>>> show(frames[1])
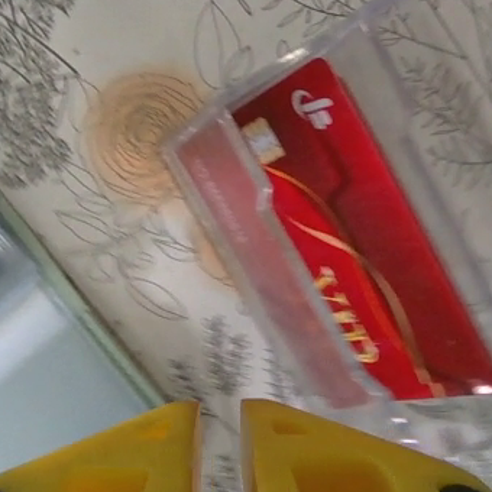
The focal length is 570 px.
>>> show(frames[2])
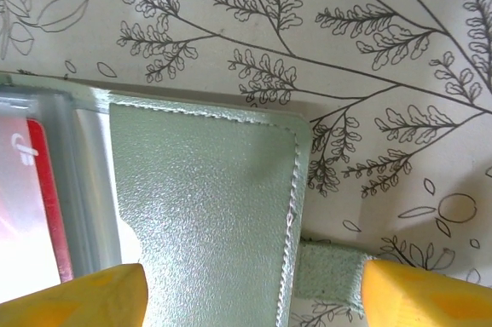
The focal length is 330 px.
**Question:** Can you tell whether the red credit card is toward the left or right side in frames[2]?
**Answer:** Left

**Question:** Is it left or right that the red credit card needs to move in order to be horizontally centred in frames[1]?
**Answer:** Left

